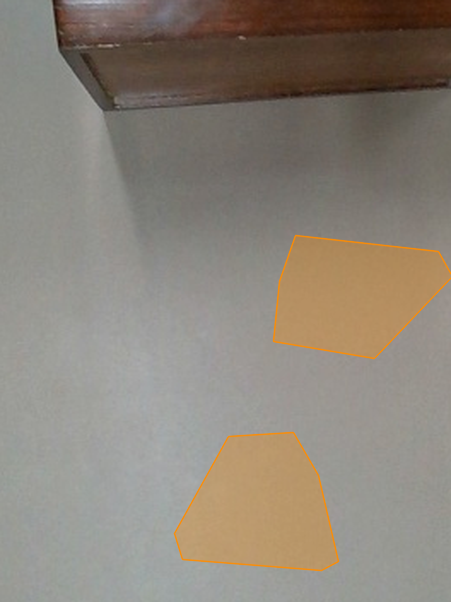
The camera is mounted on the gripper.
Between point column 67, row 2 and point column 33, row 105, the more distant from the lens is point column 33, row 105.
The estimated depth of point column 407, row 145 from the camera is 636 mm.
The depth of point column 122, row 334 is 642 mm.
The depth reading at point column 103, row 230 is 632 mm.
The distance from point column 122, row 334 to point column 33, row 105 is 225 mm.
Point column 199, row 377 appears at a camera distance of 650 mm.
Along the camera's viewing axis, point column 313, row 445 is 662 mm out.
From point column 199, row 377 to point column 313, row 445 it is 134 mm.
